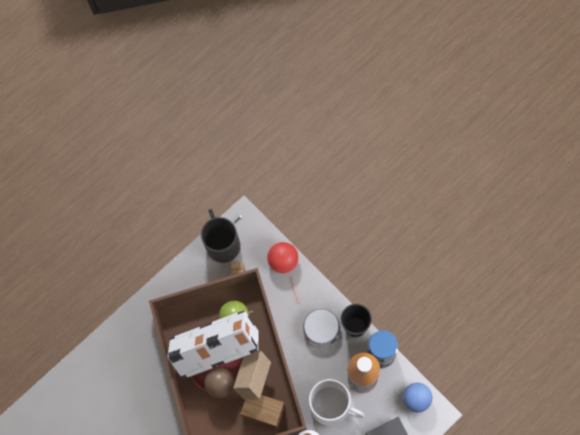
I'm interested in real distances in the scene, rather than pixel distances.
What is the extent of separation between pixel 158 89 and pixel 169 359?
1386 mm

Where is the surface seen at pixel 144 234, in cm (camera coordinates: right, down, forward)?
(-45.6, 5.3, 345.1)

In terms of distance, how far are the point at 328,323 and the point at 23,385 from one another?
4.053 ft

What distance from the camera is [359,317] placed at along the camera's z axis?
2.54 m

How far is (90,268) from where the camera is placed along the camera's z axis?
3426mm

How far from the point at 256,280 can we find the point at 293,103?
1103mm

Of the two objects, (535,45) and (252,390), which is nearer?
(252,390)

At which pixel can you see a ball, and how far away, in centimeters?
(219, 382), 242.7 centimeters

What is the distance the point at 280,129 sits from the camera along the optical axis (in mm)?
3535

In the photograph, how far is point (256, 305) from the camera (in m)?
2.57

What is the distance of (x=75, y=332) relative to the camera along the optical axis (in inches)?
132.63

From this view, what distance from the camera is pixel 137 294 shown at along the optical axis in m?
2.59

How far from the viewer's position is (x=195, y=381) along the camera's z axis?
249.4 centimetres

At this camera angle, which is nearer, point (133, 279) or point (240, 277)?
point (240, 277)

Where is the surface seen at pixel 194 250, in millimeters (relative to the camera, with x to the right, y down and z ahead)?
(-227, 79, 2618)

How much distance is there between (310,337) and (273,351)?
0.314ft

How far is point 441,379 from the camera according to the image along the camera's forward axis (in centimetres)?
328.0

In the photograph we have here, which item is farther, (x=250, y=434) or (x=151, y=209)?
(x=151, y=209)
